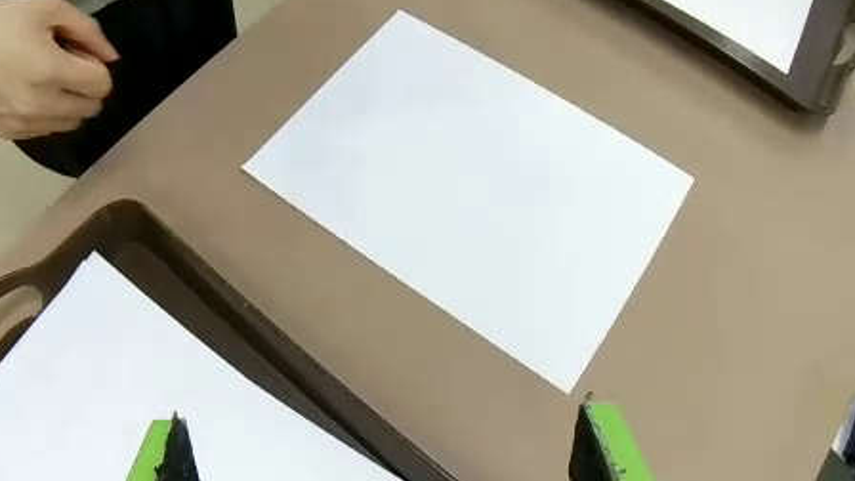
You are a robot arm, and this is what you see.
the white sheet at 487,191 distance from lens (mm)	519
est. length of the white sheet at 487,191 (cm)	29
